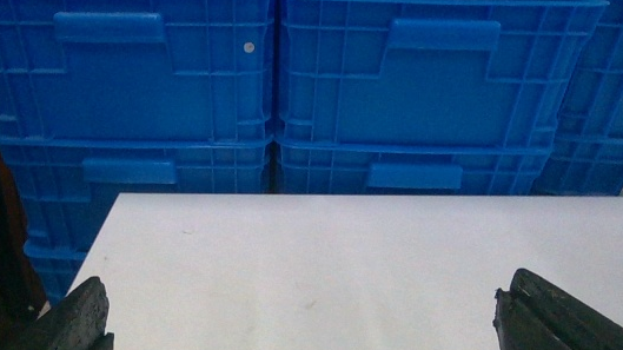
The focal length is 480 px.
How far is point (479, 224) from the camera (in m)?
0.49
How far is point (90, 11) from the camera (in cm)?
44.5
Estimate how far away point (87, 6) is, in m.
0.44
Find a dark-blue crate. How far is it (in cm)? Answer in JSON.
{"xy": [340, 170], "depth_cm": 54.6}
